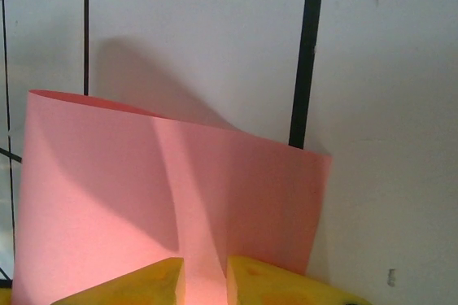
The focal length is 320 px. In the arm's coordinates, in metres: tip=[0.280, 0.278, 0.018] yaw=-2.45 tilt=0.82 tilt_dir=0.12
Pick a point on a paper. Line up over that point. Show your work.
Paper: pixel (141, 175)
Spot straight below the gripper: (205, 273)
Offset right in the picture ≈ -0.018 m
Offset up in the picture ≈ 0.029 m
Picture right, in the arm's axes = (cos(yaw), sin(yaw)) = (cos(-2.45), sin(-2.45)) = (-0.770, -0.638)
Picture up, in the arm's axes = (-sin(yaw), cos(yaw)) = (0.638, -0.770)
Move = offset right × picture right + offset up × picture up = -0.018 × (-0.770, -0.638) + 0.029 × (0.638, -0.770) = (0.032, -0.011) m
Target = tip + move = (0.280, 0.278) + (0.032, -0.011) = (0.312, 0.267) m
Length of the move = √(0.032² + (-0.011)²) = 0.034 m
Lined up before the move (within 0.02 m)? 0.034 ≥ 0.02, so no
